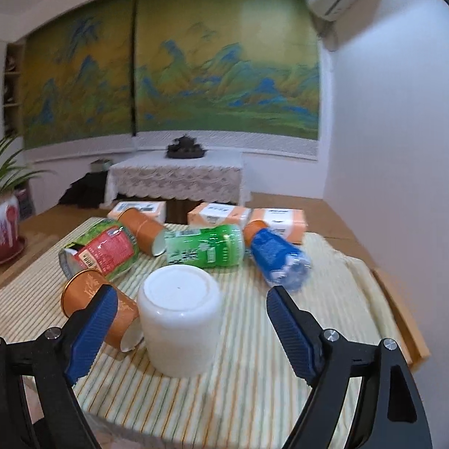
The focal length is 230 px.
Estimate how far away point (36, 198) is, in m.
2.250
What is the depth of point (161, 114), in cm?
163.5
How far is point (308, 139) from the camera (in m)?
1.484
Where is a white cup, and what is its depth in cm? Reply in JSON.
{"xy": [179, 299], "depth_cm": 16.7}
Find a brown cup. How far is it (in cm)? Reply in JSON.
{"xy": [124, 335], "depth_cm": 18.7}
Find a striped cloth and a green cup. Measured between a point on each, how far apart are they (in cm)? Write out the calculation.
Striped cloth: at (250, 400), depth ~ 15.9 cm
Green cup: at (219, 246), depth ~ 32.7 cm
Difference across the image ~ 13.3 cm
Depth difference = 32.7 - 15.9 = 16.8 cm
Distance = sqrt(difference across the image**2 + depth difference**2) = sqrt(13.3**2 + 16.8**2) = 21.4 cm
